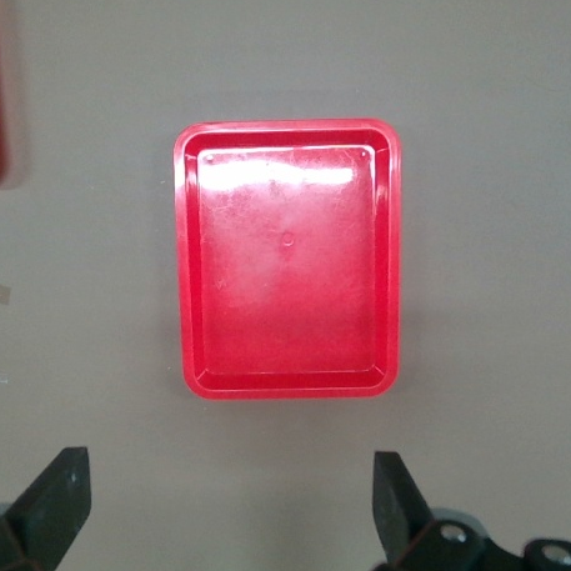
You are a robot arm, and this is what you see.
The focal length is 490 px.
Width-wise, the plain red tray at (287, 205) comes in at 26.0cm.
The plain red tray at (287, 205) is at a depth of 59.5cm.
